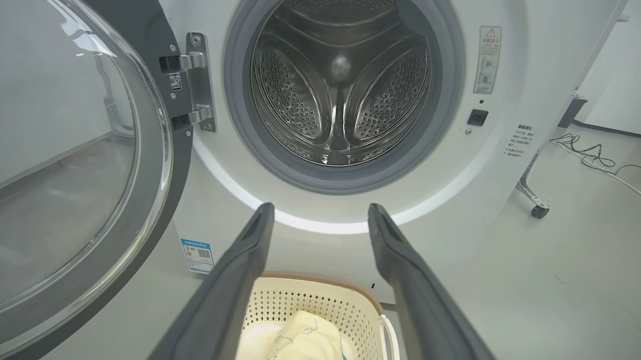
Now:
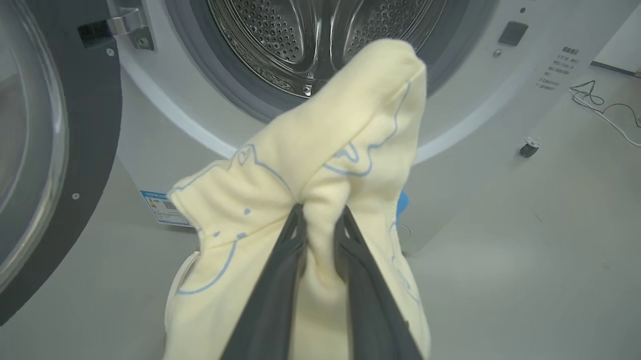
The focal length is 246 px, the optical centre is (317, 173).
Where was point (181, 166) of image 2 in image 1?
[219, 219]
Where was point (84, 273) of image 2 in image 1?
[118, 317]
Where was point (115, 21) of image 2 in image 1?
[193, 114]
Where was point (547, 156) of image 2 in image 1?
[561, 217]
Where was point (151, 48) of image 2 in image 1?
[213, 130]
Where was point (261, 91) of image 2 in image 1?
[289, 160]
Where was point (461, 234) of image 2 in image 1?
[478, 295]
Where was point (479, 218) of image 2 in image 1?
[495, 279]
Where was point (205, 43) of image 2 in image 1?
[252, 128]
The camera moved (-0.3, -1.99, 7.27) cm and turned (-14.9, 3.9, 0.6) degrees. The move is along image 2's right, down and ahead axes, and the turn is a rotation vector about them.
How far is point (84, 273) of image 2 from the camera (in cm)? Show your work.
Same point in image 1: (118, 317)
Lens distortion: too large to triangulate
Depth ≈ 44.1 cm
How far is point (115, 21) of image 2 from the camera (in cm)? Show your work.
Same point in image 1: (193, 114)
Lens distortion: too large to triangulate
Depth ≈ 21.7 cm
